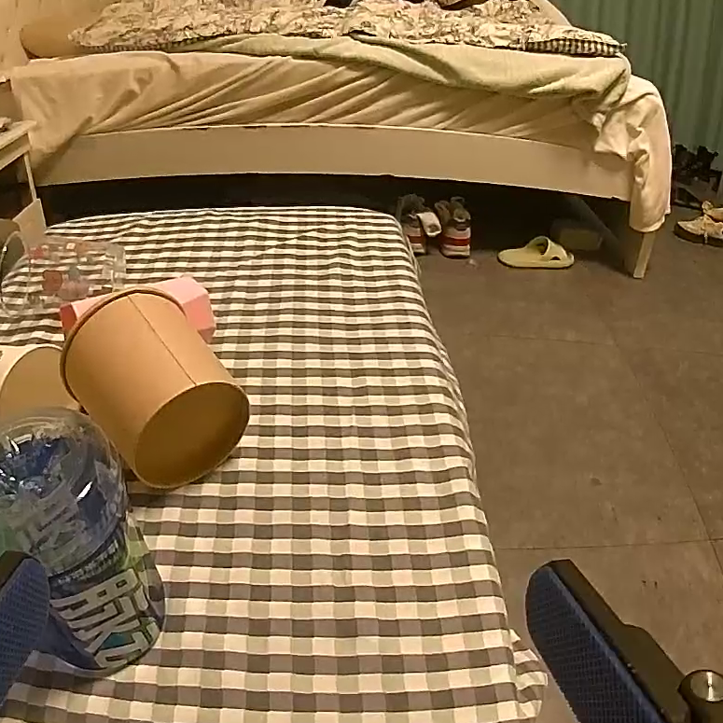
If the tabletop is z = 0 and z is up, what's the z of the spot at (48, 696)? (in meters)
About 0.000 m
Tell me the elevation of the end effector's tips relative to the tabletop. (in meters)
About 0.137 m
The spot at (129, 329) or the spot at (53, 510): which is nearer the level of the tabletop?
The spot at (129, 329)
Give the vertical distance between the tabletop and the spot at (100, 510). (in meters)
About 0.092 m
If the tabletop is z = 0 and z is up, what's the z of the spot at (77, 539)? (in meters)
About 0.090 m
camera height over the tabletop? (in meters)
About 0.250 m
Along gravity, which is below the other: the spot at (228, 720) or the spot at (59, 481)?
The spot at (228, 720)
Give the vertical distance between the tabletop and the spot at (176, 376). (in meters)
About 0.071 m
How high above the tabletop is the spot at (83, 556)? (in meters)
About 0.083 m
